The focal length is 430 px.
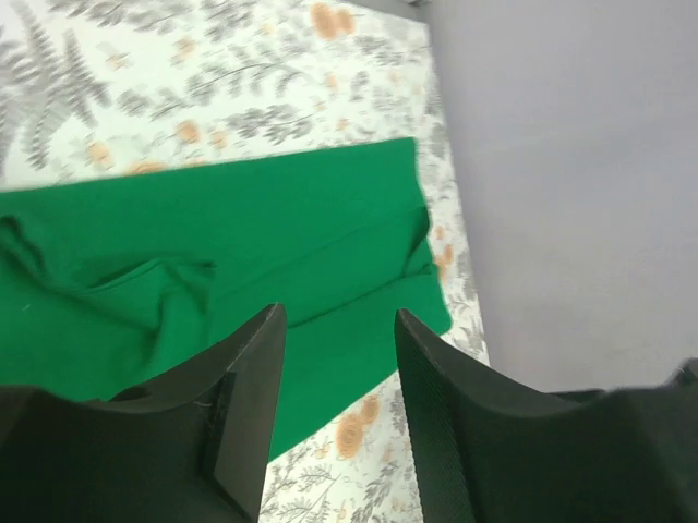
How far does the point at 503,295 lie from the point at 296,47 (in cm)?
51.9

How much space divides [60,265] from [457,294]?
0.54 m

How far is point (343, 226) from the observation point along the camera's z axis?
0.45 meters

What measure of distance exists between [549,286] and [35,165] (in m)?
0.68

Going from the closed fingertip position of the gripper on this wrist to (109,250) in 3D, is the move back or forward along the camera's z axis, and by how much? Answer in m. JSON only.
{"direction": "forward", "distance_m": 0.127}

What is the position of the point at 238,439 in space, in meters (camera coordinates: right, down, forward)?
(-0.021, 0.037, 0.089)

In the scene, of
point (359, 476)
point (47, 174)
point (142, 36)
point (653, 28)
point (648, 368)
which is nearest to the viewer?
point (47, 174)

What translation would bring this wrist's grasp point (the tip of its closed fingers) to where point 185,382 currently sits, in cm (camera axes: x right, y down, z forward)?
(-2.8, 0.4, -6.8)

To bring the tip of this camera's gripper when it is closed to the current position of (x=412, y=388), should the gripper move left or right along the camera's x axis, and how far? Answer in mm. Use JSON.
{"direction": "right", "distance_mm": 20}

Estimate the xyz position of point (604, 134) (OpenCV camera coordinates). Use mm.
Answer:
(364, -181, 583)

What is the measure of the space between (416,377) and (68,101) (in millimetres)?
283

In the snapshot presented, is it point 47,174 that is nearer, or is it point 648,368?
point 47,174

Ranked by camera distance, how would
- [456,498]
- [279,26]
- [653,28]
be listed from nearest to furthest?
[456,498], [279,26], [653,28]

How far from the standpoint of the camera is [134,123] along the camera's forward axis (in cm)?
30.0

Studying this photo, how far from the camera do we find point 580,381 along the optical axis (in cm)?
69.7

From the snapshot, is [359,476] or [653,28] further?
[653,28]

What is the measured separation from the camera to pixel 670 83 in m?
0.53

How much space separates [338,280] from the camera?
1.479ft

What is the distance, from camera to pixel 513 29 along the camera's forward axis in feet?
2.01

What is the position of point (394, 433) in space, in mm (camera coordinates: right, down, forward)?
(65, 202, 514)

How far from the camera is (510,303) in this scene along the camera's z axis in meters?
0.73

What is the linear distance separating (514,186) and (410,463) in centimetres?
43.9

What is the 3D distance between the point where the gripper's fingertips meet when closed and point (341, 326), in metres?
0.30

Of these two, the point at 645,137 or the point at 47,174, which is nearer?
the point at 47,174

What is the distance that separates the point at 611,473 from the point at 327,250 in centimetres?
40.7

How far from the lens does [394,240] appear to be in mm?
534

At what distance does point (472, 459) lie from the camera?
2.44 inches
